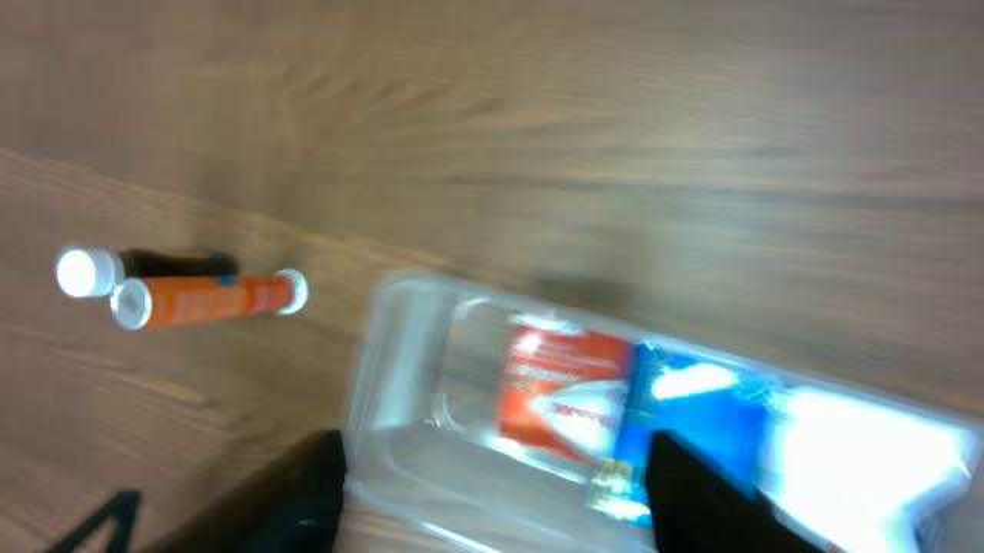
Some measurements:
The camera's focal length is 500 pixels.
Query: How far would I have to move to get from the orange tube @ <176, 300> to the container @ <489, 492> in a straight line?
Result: 8.5 in
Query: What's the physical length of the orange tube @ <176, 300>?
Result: 5.3 in
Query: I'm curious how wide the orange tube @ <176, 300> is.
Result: 1.1 in
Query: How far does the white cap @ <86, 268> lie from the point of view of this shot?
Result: 12.2 in
